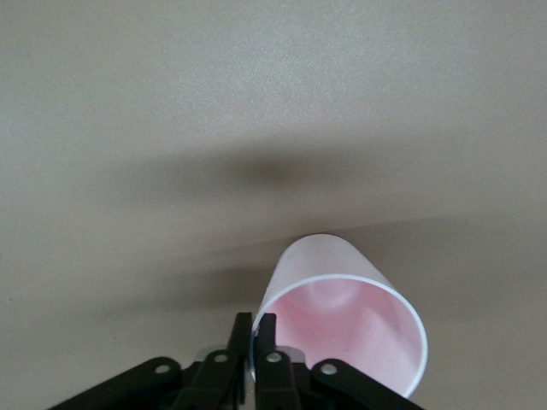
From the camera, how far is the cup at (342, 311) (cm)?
Approximately 21.9 cm

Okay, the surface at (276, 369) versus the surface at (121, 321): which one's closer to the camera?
The surface at (276, 369)

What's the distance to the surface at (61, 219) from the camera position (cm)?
Approximately 21.3 cm

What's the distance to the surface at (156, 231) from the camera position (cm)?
Approximately 21.4 cm

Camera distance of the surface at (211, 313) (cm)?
Approximately 23.0 cm

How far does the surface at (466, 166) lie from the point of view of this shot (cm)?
Approximately 20.1 cm

